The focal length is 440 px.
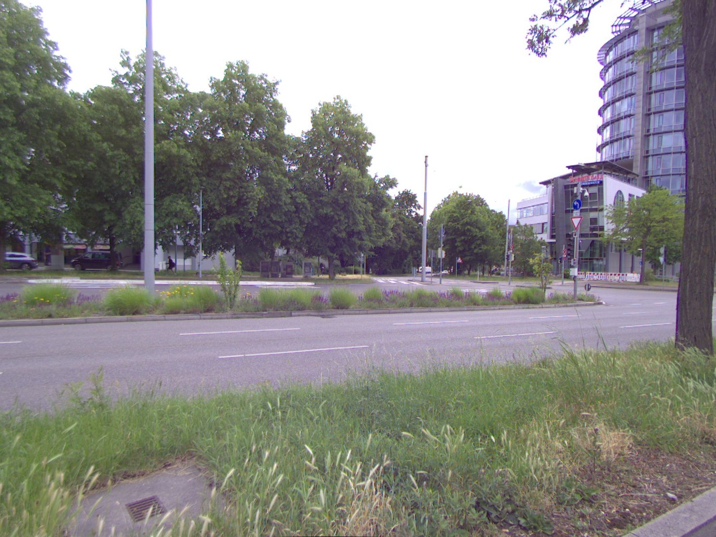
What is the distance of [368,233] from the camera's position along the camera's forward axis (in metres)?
36.5

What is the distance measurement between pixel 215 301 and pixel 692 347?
1204 centimetres

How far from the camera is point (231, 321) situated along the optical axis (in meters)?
12.0

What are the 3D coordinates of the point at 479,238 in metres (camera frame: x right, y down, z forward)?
(16.58, -3.92, 61.86)

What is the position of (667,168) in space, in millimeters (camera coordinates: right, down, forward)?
(52513, -16269, 78276)

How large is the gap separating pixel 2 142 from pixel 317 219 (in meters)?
20.4

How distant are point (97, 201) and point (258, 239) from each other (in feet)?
37.3

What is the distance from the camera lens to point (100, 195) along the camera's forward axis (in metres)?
32.7

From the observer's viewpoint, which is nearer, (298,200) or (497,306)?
(497,306)

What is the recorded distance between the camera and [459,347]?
8565 mm

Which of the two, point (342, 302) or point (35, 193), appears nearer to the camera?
point (342, 302)

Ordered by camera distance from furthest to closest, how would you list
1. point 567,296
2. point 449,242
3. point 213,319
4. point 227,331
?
1. point 449,242
2. point 567,296
3. point 213,319
4. point 227,331

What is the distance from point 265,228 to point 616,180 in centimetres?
5994

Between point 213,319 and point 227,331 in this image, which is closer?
point 227,331

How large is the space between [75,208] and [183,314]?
21.6 metres

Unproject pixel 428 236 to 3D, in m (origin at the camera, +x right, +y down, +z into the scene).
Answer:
(12.23, -5.27, 77.43)

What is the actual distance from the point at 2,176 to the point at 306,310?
1963 cm

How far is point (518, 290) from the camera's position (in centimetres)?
2170

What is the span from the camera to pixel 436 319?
1360cm

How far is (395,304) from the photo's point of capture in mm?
17169

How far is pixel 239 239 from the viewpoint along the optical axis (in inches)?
1283

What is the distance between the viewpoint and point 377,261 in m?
75.7

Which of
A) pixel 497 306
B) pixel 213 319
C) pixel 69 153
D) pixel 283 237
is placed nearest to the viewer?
pixel 213 319
